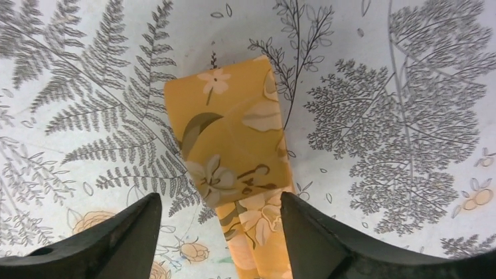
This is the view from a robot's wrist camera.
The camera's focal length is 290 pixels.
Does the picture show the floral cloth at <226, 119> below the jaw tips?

no

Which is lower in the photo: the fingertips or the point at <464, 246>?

the point at <464, 246>

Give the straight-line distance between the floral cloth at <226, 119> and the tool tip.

0.057m

